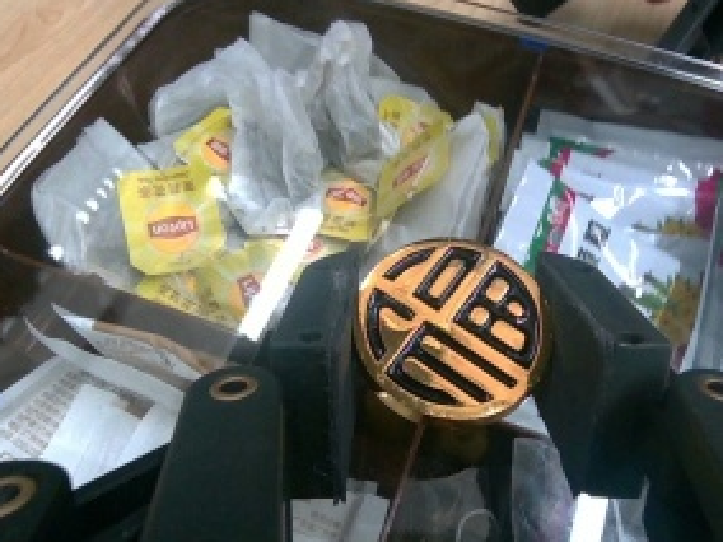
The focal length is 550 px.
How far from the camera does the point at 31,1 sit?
0.298 metres

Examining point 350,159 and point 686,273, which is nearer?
point 686,273

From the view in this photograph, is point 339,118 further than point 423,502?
Yes

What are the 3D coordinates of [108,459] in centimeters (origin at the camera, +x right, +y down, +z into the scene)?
(-6.6, 4.9, 14.6)

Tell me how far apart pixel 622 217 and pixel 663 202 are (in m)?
0.018

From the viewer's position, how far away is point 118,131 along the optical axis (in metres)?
0.178

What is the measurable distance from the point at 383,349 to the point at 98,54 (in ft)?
0.476

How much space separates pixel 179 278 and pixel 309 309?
9.4cm

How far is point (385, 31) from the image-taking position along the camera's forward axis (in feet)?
0.647

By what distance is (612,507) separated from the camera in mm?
113

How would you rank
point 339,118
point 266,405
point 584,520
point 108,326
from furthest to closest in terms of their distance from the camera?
point 339,118, point 108,326, point 584,520, point 266,405

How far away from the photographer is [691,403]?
6.5 cm

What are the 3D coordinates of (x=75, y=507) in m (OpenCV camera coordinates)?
(-0.032, 0.026, 0.063)

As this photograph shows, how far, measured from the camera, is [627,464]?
7.6 cm

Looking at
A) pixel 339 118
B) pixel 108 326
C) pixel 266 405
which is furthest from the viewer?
pixel 339 118

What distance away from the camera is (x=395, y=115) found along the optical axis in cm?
20.6

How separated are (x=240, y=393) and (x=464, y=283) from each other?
0.044 metres

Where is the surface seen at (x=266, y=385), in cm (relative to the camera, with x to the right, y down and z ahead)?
(-1.2, 1.5, 7.3)

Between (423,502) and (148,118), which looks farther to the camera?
(148,118)

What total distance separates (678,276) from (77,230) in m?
0.165

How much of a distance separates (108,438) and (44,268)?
4.8 centimetres

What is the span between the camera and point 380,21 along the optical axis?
19.5 cm

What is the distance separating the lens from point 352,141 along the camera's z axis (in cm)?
17.9
